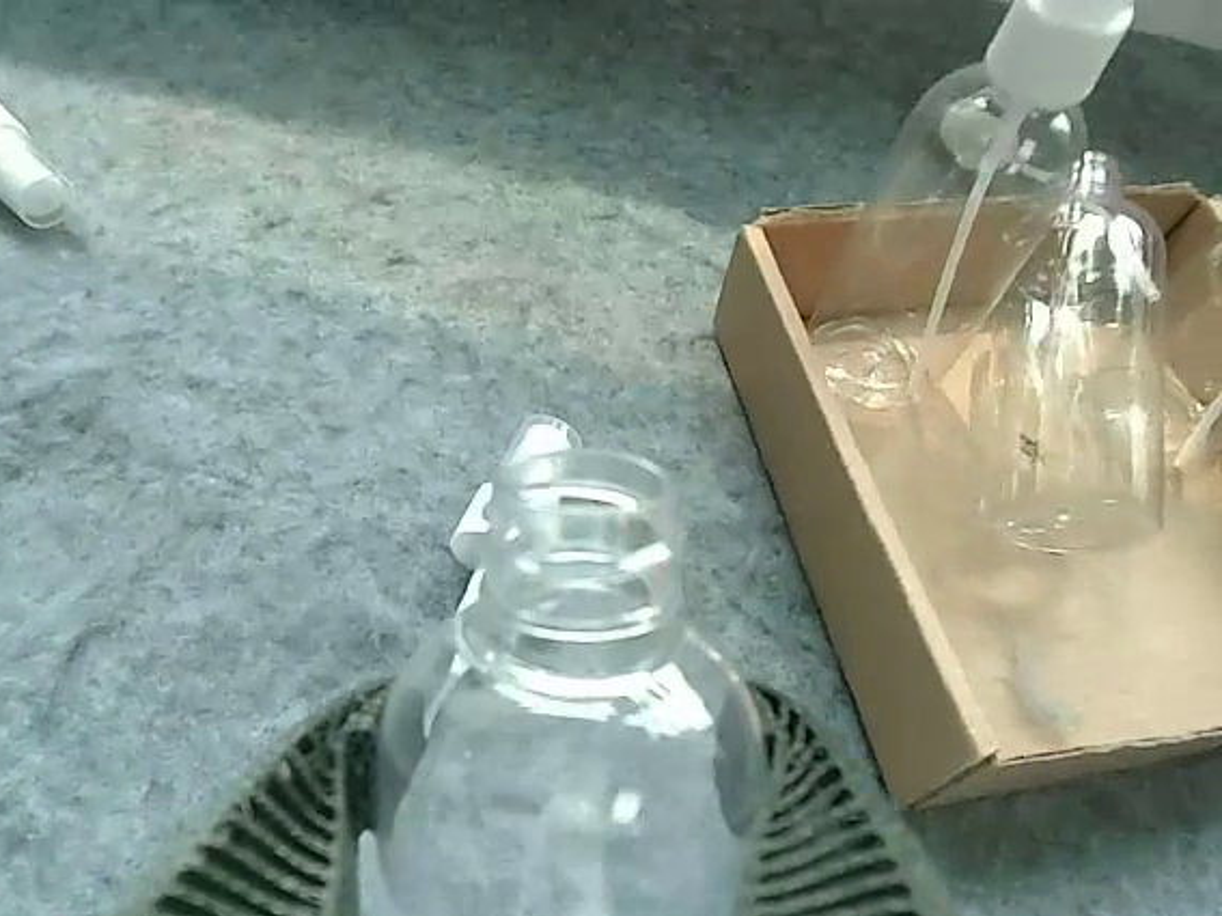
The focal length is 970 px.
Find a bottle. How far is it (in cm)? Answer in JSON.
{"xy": [994, 134], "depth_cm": 21.4}
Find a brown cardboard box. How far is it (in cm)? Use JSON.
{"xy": [1003, 667], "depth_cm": 24.9}
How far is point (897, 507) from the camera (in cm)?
27.0
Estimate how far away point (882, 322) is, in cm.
28.5
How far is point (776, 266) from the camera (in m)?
0.26
